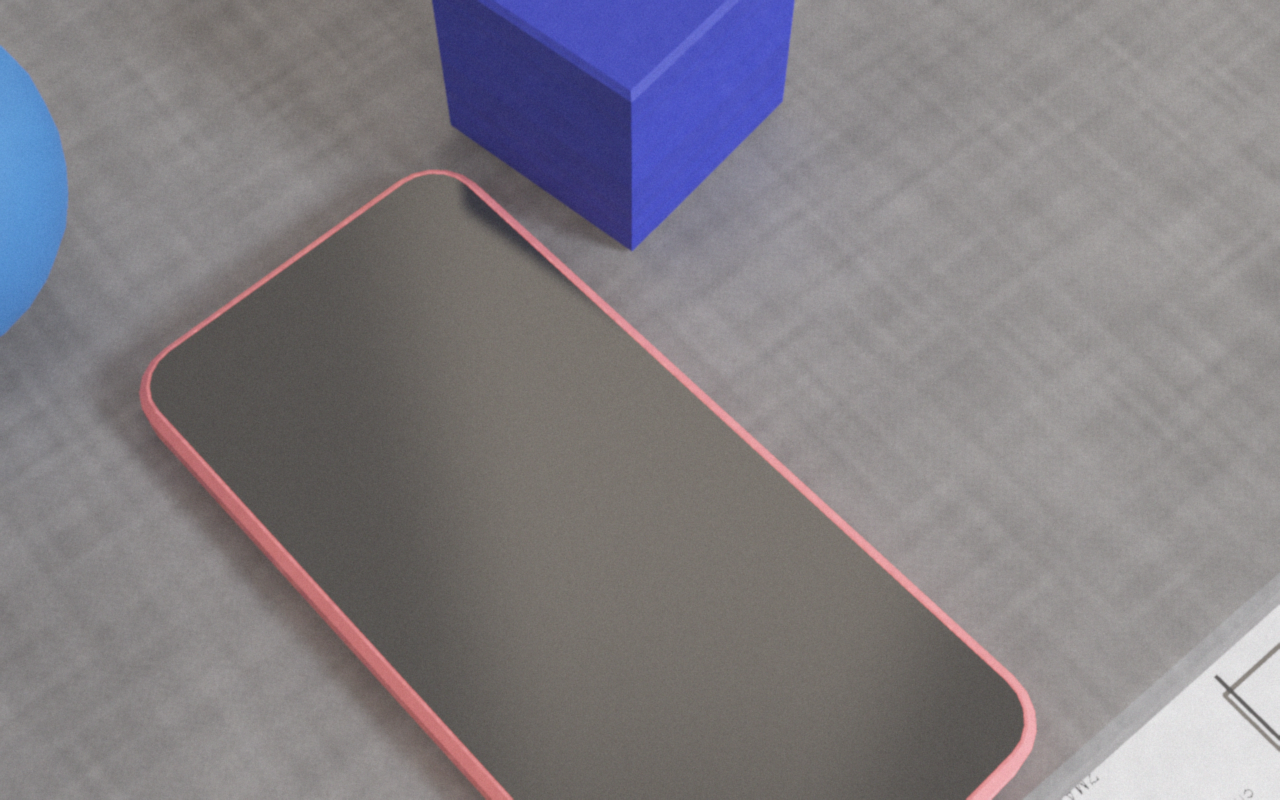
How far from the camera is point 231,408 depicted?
281mm

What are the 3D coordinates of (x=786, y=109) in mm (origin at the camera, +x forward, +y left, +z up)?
(321, -27, 54)

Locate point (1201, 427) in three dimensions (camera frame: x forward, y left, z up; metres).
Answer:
(0.289, -0.094, -0.005)

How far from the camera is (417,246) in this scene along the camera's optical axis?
297mm

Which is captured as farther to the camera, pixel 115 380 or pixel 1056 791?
pixel 115 380

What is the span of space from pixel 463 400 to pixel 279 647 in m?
0.05

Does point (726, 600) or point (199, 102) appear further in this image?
point (199, 102)

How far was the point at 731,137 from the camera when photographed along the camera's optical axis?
31.1 cm

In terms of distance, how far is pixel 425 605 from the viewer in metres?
0.27

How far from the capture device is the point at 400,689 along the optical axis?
0.850 feet

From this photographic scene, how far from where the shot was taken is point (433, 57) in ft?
1.07

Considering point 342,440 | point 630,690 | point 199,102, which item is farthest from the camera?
point 199,102

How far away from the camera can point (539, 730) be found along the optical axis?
0.836 feet

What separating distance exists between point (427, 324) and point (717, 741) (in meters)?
0.09

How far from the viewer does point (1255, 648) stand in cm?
122.3

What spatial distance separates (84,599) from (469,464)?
65mm

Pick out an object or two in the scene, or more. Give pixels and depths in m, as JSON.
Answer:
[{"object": "phone", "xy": [564, 532], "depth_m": 0.271}]

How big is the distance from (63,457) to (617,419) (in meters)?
0.09
